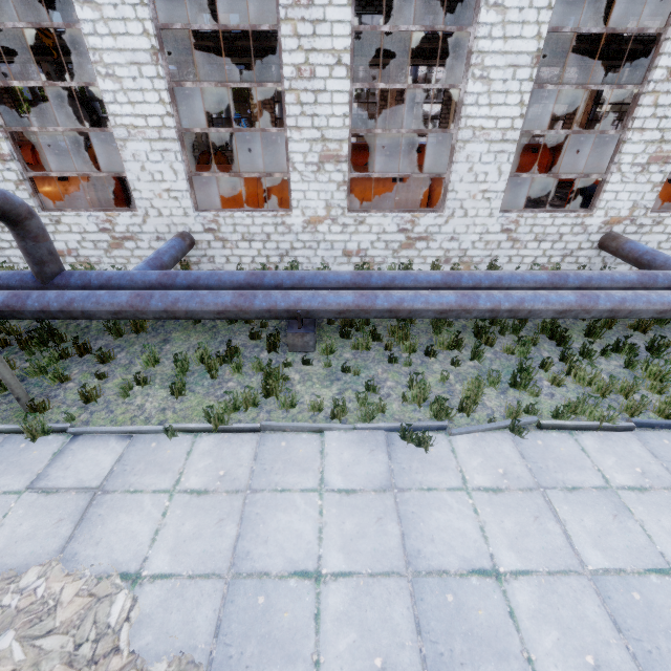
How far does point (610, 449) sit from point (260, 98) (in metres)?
26.6

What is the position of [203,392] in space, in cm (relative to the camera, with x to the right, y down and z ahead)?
(-241, 105, 614)

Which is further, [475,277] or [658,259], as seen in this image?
[658,259]

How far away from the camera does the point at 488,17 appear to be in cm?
757

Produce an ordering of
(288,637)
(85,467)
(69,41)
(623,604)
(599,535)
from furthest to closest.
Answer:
1. (69,41)
2. (85,467)
3. (599,535)
4. (623,604)
5. (288,637)

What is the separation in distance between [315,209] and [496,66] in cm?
553

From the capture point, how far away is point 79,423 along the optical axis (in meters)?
5.54

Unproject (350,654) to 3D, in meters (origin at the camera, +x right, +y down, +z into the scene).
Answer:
(0.14, 3.03, 3.19)

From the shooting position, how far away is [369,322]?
7.99 meters

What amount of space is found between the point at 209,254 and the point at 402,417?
8.09 m

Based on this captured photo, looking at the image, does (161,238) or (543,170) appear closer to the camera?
(161,238)

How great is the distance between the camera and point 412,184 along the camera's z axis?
40.3ft

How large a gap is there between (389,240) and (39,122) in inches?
2873

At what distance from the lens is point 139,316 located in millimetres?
6648

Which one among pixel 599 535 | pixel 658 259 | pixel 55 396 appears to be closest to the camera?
pixel 599 535

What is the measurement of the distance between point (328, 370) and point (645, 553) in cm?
502

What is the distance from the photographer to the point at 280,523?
420cm

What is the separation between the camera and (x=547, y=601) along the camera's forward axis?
3545mm

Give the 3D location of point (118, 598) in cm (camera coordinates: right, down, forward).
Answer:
(-226, 274, 350)

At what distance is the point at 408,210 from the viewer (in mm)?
10016

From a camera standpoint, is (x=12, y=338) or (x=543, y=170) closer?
(x=12, y=338)

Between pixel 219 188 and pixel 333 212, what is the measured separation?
5081 mm

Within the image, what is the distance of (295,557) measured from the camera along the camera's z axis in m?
3.88
